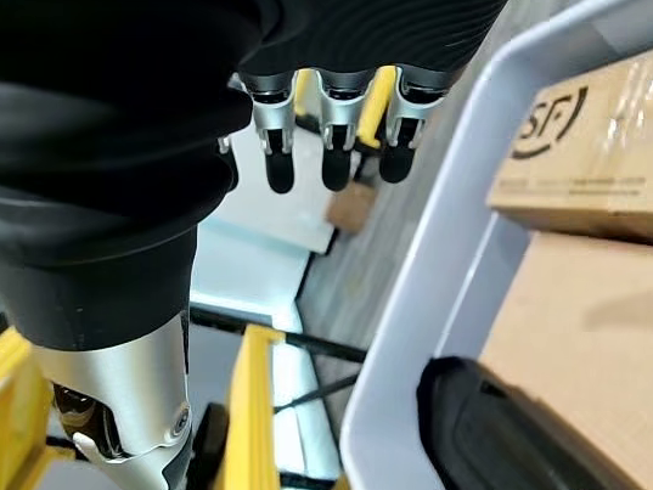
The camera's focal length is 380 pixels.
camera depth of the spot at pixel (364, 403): 42.3 centimeters
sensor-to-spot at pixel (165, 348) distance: 7.6 centimeters
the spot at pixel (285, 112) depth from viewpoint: 15.6 centimeters
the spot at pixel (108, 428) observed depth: 7.8 centimeters
